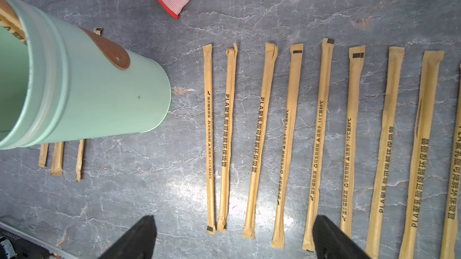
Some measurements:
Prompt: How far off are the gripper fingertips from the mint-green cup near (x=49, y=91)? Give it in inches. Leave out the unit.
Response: 5.8

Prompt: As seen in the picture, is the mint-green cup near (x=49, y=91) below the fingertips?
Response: no

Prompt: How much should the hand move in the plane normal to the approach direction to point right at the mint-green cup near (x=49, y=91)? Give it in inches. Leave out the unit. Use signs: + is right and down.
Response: [-5.0, -1.9]

